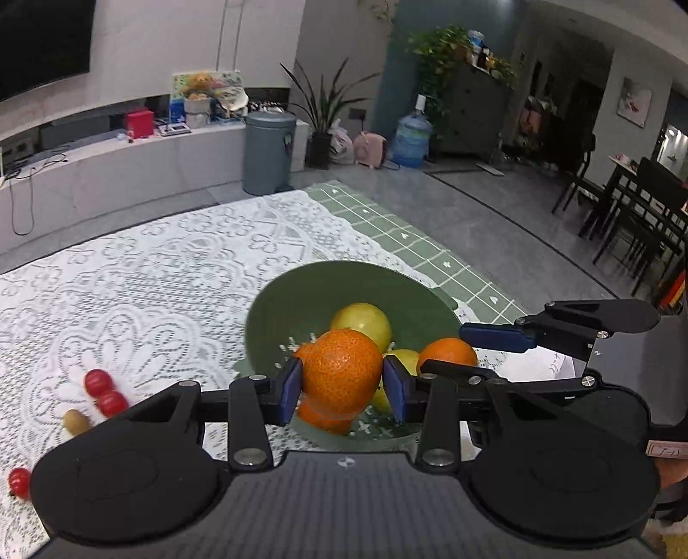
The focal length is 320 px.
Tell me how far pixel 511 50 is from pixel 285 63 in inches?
117.67

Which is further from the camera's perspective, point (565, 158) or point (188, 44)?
point (565, 158)

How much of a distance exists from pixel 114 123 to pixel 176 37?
0.54 metres

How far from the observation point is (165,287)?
1.201 ft

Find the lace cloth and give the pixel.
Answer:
(129, 280)

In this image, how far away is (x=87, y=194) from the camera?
1054mm

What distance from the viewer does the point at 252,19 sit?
4.037 ft

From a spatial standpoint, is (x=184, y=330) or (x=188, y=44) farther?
(x=188, y=44)

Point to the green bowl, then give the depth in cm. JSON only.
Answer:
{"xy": [301, 297], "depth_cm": 31.7}

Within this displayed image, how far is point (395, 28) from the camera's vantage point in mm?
1760

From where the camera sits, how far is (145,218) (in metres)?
1.23

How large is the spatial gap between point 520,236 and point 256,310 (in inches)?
76.02

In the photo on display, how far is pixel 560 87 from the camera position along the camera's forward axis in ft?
11.41

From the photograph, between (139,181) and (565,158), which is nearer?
(139,181)

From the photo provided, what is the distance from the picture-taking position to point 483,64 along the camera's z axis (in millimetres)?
2369

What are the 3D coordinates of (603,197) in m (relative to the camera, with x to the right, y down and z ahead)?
(2.143, -0.750, 1.951)

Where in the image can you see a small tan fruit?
[75,422]

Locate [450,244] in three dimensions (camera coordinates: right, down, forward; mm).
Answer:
(505, -204, 1477)

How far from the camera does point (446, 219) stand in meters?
1.69

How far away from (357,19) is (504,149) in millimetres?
2788
